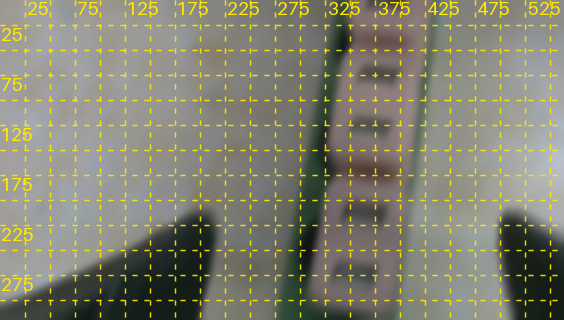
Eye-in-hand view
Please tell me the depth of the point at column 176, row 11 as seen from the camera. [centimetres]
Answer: 27.3
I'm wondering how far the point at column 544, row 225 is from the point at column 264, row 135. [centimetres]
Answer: 13.5
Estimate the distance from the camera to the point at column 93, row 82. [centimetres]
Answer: 27.1
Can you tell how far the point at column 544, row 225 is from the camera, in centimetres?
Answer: 20.9
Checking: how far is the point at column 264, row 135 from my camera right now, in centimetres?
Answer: 24.5
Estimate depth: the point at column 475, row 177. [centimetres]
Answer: 22.0
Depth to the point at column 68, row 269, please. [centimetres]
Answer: 24.6
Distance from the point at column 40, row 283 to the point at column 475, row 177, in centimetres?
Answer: 20.4
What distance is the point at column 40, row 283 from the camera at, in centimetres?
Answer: 24.7
